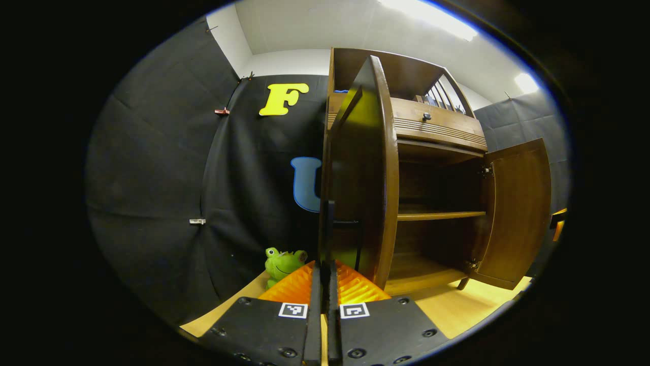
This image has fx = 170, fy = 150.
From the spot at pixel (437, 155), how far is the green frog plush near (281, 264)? 64.7 cm.
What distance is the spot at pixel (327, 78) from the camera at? 95.0 cm.
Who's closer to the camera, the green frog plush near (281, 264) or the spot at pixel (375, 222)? The spot at pixel (375, 222).
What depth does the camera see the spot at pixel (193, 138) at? 60.0 cm.
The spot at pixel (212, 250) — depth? 68.0 cm.
